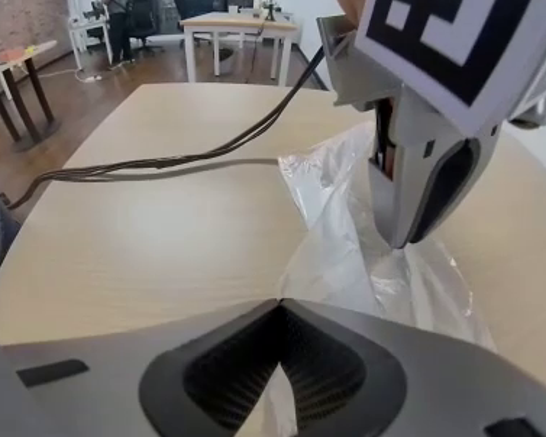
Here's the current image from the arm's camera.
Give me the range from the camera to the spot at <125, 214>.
0.181 meters
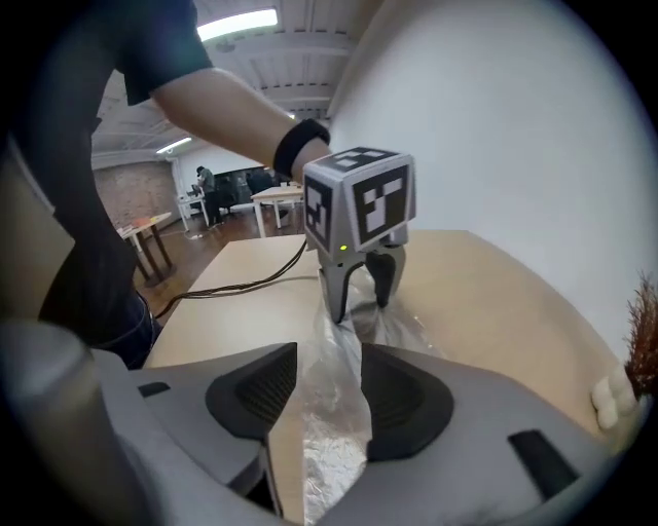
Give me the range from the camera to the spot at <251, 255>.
0.396 meters
